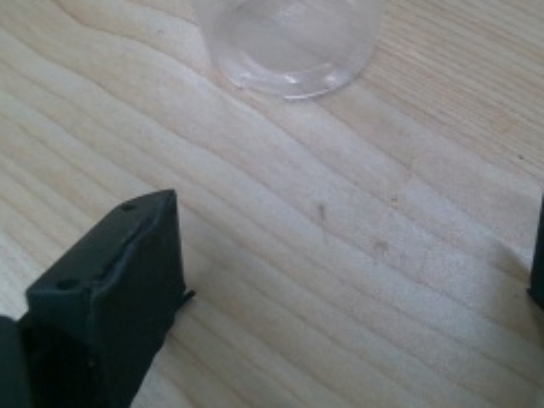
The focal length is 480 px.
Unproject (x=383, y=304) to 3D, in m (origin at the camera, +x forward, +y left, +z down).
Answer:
(0.100, -0.024, 0.021)

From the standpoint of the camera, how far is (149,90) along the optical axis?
0.132m

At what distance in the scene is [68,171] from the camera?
12.2 centimetres

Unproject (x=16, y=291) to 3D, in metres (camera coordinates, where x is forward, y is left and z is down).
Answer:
(0.109, 0.055, 0.019)

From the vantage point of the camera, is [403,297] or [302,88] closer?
[403,297]

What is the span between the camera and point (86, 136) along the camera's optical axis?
126 mm

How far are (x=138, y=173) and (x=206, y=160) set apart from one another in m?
0.017

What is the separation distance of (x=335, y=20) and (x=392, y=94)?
0.028 metres

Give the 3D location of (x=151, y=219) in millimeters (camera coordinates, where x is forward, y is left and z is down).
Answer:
(78, 19, 2)

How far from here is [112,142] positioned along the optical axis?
0.125 metres

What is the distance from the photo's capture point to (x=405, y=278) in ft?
0.334

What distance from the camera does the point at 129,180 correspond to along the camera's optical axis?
0.119 metres

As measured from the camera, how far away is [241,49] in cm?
11.7

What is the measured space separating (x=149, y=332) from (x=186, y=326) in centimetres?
2.8

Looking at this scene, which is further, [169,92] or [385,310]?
[169,92]

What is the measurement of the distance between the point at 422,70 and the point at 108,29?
0.306ft

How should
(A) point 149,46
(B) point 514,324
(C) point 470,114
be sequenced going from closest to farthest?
(B) point 514,324
(C) point 470,114
(A) point 149,46

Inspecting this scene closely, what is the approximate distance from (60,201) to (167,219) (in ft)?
0.158

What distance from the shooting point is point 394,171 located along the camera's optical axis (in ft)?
0.373

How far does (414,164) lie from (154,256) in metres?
0.067

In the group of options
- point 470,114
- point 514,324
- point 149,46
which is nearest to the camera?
point 514,324

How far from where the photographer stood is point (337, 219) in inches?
4.31
